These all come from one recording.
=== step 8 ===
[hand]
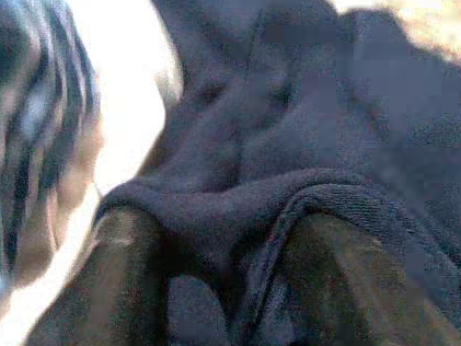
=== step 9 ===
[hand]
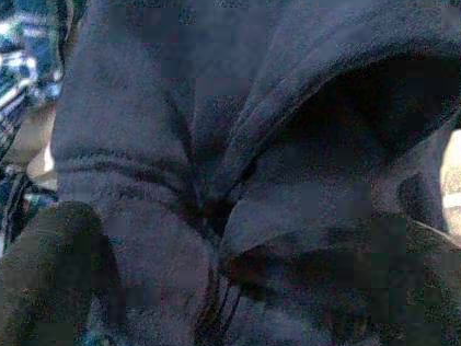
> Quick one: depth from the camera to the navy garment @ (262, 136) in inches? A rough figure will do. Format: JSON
{"value_in": 5}
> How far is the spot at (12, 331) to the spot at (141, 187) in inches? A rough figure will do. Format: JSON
{"value_in": 3}
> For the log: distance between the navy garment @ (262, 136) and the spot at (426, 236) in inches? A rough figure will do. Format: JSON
{"value_in": 2}
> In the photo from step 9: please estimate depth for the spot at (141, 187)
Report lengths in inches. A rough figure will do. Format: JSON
{"value_in": 5}
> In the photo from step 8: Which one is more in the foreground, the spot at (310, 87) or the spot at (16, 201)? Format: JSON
{"value": "spot at (16, 201)"}
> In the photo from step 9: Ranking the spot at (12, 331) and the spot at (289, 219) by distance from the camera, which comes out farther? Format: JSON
{"value": "spot at (289, 219)"}
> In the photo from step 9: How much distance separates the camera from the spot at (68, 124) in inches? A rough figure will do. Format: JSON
{"value_in": 5}
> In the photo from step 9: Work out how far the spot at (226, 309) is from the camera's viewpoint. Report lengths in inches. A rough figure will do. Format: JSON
{"value_in": 4}
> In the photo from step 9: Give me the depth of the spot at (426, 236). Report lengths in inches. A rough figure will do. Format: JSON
{"value_in": 3}
